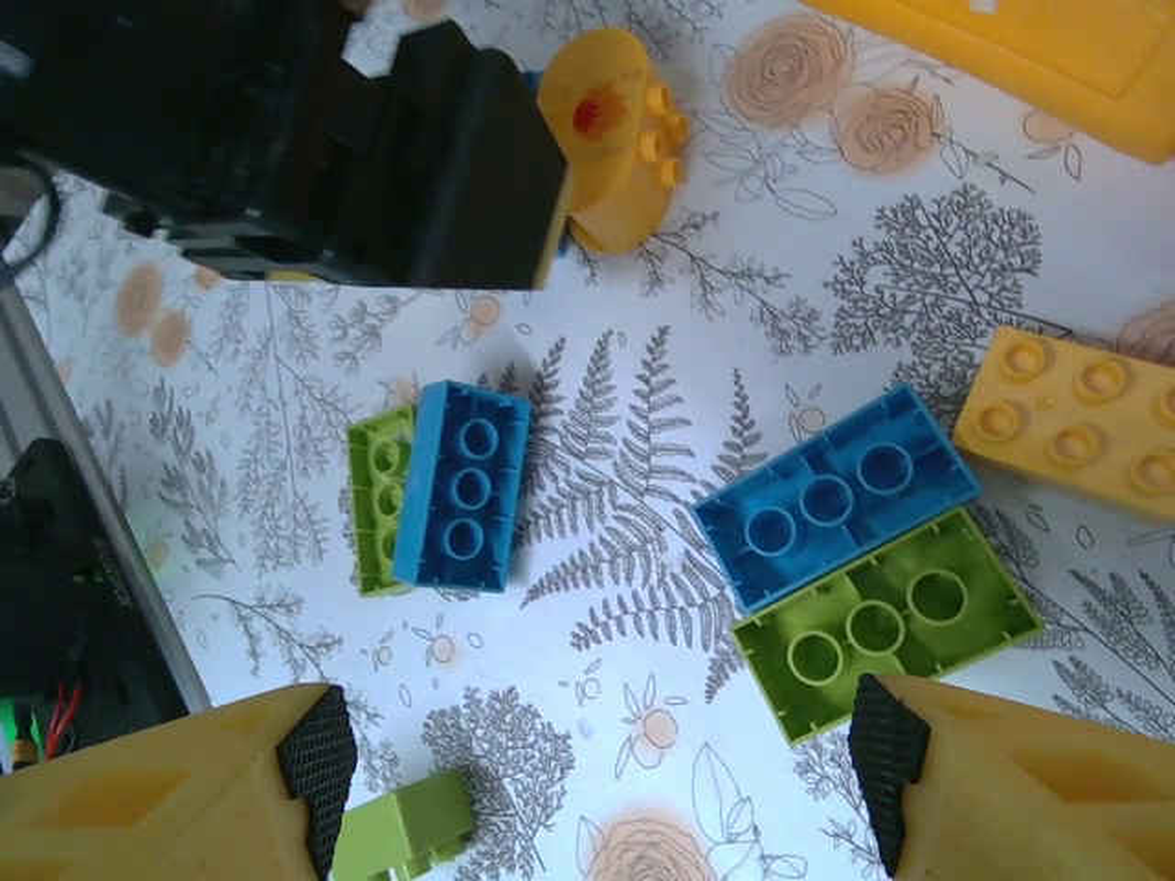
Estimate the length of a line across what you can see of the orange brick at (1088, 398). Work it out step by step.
Physical size ≈ 3.1 cm
Endpoints: (1060, 484), (1104, 351)
Size in the image = √((1104 − 1060)² + (484 − 351)²) = 140 px
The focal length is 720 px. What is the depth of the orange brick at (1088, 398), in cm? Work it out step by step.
Distance from the camera = focal length × physical size ÷ size in the image = 720 × 3.1 ÷ 140 = 15.9 cm
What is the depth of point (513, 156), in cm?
17.3
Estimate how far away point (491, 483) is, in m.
0.239
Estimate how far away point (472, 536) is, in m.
0.229
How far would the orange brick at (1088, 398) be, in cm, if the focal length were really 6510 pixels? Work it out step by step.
Distance from the camera = focal length × physical size ÷ size in the image = 6510 × 3.1 ÷ 140 = 144.2 cm
